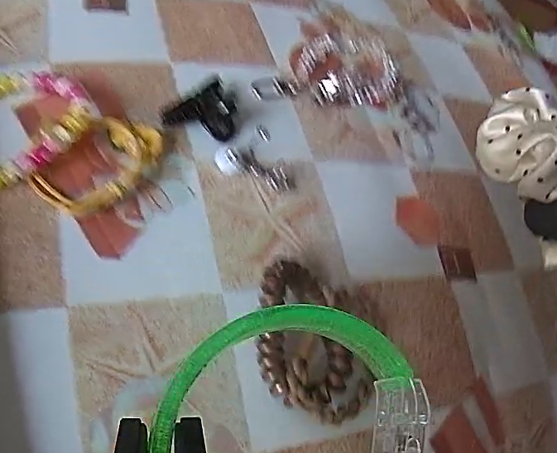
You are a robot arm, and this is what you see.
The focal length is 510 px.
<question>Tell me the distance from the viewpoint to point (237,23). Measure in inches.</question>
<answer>12.0</answer>
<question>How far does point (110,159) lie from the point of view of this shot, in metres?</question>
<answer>0.222</answer>
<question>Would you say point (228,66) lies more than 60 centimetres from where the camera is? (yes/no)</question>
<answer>No</answer>
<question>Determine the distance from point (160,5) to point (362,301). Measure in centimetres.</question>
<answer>20.8</answer>
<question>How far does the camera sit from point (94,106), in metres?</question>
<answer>0.233</answer>
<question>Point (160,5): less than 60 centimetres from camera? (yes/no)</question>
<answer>Yes</answer>
